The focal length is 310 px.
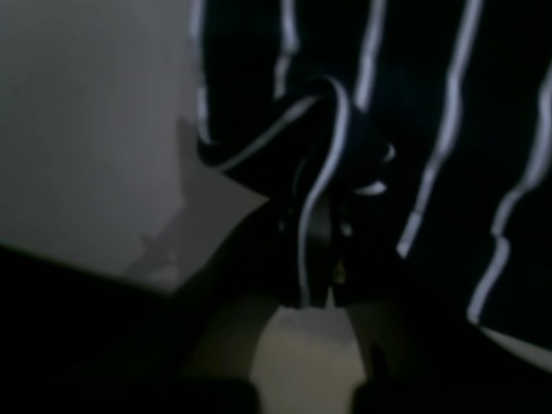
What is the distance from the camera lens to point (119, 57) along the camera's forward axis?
0.357ft

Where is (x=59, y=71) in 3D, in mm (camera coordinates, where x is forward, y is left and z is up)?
(119, 76, 48)

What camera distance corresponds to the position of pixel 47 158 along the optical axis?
13.7cm

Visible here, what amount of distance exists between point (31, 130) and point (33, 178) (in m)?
0.02

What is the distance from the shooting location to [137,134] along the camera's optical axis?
0.12 metres

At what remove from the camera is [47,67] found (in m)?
0.12

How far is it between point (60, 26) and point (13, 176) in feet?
0.24

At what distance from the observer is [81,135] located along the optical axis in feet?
0.42

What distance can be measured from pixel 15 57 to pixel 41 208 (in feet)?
0.20

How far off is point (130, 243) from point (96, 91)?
6.1 cm

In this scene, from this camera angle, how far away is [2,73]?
0.421ft

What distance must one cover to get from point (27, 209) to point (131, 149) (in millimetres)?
72

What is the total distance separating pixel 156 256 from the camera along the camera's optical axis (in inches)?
5.48

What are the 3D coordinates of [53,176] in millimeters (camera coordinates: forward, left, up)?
(141, 92, 13)

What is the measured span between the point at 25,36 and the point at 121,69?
0.04 meters

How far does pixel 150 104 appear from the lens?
11.3 centimetres

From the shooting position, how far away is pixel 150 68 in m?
0.11

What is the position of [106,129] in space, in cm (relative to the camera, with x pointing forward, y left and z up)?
(12.2, 6.1, 2.8)
